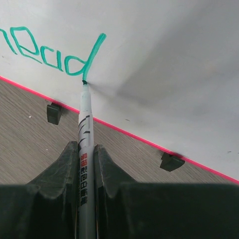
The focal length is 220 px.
camera to the marker near column 85, row 117 distance pls
(a) 26.7 inches (b) 5.7 inches (c) 12.4 inches (d) 2.7 inches
-> (b) 5.7 inches
From where this photo was taken, how far away is the point at column 98, row 190?
(a) 5.7 inches (b) 3.4 inches
-> (b) 3.4 inches
Measure how much further back the point at column 205, row 155 is relative to the point at column 214, row 66.
(a) 3.8 inches (b) 5.6 inches
-> (a) 3.8 inches
The point at column 171, row 47 from the marker near column 85, row 117, distance?
(a) 7.1 inches (b) 2.7 inches (c) 4.4 inches
-> (b) 2.7 inches
How far into the scene is the point at column 22, row 110, counting from the camera?
(a) 10.5 inches (b) 20.1 inches (c) 5.5 inches (d) 2.9 inches
-> (a) 10.5 inches
